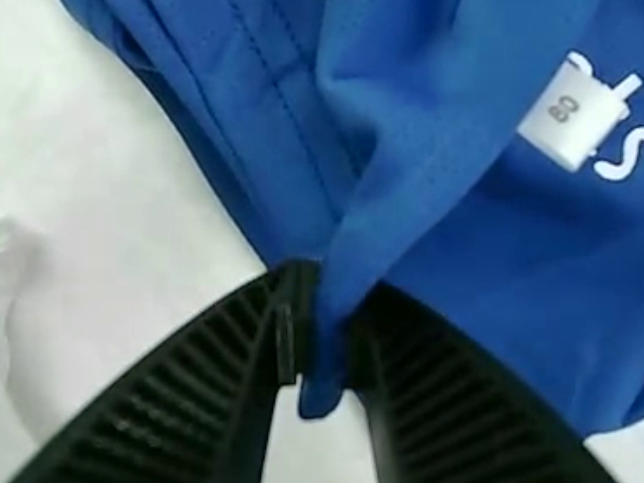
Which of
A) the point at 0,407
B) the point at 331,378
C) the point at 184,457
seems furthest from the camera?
the point at 0,407

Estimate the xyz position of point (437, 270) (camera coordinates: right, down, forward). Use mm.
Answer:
(25, 6, 171)

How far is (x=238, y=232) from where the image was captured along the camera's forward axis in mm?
191

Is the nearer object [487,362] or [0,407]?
[487,362]

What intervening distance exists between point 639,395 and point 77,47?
0.149 meters

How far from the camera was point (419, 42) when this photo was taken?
5.81 inches

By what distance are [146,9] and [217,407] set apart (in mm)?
91

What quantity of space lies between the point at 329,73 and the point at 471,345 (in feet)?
0.204

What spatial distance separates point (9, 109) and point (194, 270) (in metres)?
0.059

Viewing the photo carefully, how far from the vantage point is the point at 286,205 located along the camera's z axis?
0.169 metres

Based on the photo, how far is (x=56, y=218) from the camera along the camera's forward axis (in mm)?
200

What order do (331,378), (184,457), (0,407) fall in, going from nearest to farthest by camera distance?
(184,457), (331,378), (0,407)

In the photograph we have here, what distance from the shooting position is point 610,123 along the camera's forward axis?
15.2 centimetres

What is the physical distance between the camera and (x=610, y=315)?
16.6 centimetres

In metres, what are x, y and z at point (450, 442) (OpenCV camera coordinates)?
(0.015, 0.024, 0.094)

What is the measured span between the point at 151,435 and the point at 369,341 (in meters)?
0.035

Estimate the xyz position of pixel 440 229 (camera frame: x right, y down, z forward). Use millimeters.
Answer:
(26, -3, 167)

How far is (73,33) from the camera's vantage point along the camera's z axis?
183 mm

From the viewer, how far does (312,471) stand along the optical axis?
21.0 cm

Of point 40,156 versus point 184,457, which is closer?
point 184,457

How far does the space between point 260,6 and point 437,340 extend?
83 millimetres

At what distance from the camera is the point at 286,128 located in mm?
166

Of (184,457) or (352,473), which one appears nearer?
(184,457)
